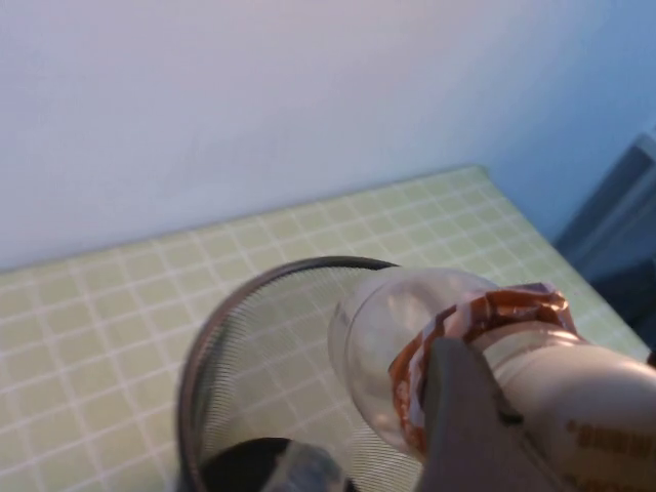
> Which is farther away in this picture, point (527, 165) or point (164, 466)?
point (527, 165)
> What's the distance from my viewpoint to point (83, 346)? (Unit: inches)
25.2 inches
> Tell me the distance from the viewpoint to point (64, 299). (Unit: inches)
26.5 inches
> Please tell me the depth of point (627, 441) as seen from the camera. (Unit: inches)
4.1 inches
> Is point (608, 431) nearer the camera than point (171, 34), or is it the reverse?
point (608, 431)
